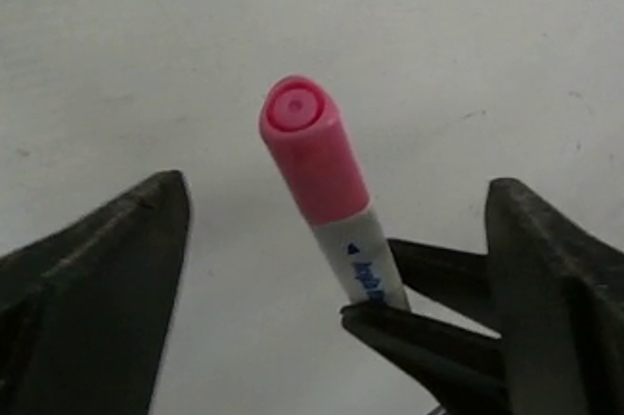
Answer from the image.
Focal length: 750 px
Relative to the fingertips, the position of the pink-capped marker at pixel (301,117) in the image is higher.
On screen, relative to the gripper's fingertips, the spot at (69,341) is lower.
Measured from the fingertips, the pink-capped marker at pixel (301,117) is 3.7cm away.
